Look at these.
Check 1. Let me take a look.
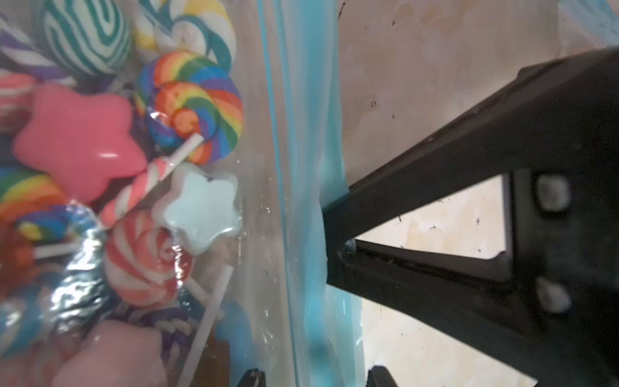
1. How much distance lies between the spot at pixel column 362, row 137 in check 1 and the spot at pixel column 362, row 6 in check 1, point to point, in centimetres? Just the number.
5.1
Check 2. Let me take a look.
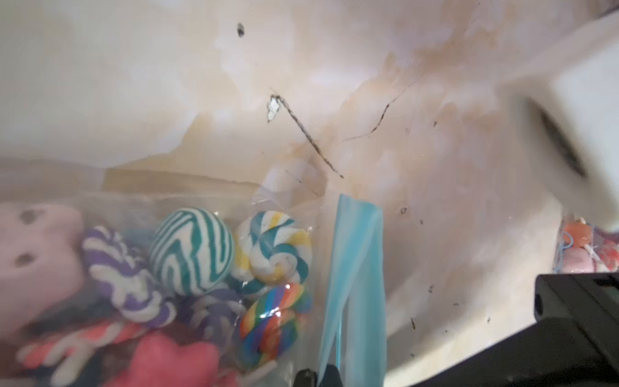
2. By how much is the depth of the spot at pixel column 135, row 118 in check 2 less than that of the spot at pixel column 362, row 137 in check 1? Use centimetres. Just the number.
5.8
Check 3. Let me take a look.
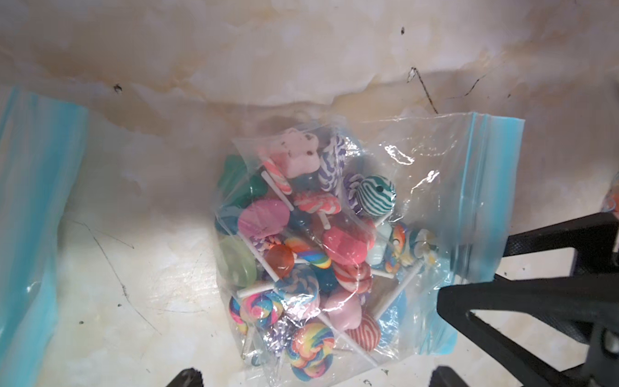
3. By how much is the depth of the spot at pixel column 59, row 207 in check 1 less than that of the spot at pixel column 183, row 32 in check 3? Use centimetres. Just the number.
7.0
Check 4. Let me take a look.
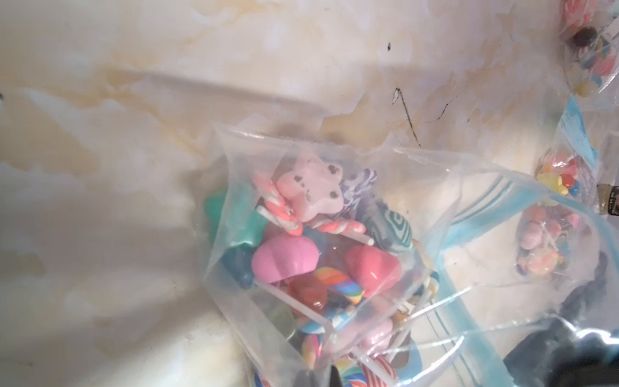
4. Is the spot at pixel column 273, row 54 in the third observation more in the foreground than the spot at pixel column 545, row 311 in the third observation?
Nope.
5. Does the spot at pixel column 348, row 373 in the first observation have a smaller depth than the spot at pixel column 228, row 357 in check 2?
Nope.
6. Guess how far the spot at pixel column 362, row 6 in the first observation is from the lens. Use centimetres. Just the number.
13.5
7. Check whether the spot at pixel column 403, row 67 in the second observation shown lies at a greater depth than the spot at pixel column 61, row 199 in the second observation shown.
Yep.
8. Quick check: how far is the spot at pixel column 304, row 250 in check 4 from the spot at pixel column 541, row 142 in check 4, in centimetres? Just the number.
27.7
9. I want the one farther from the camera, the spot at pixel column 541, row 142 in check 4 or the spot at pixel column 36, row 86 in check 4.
spot at pixel column 541, row 142 in check 4
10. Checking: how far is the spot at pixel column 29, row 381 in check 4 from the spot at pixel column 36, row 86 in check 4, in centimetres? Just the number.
7.4
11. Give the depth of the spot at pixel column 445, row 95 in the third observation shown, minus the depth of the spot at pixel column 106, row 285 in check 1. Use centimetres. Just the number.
11.0
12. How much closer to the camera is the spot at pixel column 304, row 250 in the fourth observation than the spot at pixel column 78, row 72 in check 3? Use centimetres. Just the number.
3.1
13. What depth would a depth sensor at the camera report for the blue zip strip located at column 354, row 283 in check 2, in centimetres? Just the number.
9.6
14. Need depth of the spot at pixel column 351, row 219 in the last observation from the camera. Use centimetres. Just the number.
10.9
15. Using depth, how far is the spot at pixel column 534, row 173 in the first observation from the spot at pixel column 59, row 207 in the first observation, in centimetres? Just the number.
10.0
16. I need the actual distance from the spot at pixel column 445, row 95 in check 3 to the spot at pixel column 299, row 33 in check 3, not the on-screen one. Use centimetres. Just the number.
9.0
